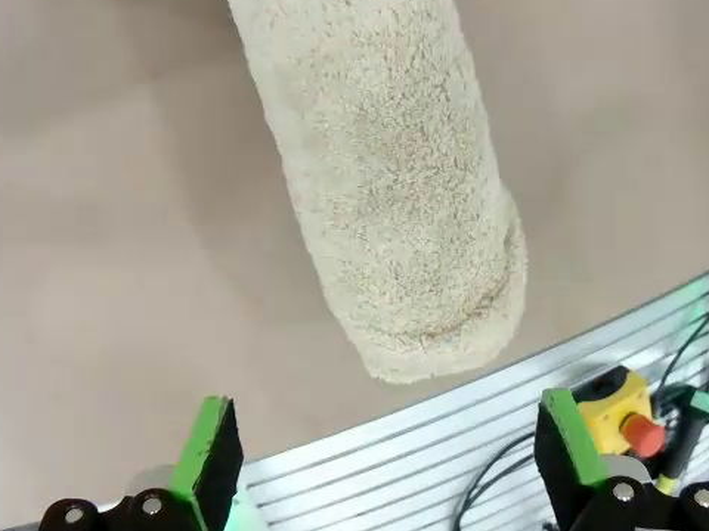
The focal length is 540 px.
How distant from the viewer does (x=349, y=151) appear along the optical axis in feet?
0.630

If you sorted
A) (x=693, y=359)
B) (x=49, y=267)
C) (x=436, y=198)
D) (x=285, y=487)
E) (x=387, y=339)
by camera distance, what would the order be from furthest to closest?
(x=693, y=359), (x=285, y=487), (x=49, y=267), (x=387, y=339), (x=436, y=198)

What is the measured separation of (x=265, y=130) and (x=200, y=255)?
72 mm

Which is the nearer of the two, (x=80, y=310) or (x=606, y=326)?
(x=80, y=310)

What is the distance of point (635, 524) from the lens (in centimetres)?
8.3

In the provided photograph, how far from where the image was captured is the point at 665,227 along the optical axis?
327mm

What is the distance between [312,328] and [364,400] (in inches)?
2.35

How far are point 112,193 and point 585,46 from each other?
271mm

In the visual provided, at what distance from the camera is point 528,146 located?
0.938 ft

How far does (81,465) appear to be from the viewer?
29.1 centimetres

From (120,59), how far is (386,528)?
1.739 feet

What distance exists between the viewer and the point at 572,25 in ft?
0.878

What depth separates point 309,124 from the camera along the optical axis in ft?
0.636

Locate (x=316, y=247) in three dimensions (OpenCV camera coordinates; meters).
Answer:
(-0.016, -0.008, 0.224)

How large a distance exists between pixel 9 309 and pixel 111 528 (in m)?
0.214

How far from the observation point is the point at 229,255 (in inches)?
10.67

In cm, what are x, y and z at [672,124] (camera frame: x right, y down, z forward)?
(21.0, -9.3, 30.3)

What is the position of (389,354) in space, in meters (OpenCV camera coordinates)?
(0.014, 0.037, 0.222)

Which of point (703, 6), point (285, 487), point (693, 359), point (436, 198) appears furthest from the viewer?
point (693, 359)

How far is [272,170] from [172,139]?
5.2cm

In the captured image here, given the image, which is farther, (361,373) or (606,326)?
(606,326)

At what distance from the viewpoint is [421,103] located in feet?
0.603

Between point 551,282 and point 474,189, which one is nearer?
point 474,189
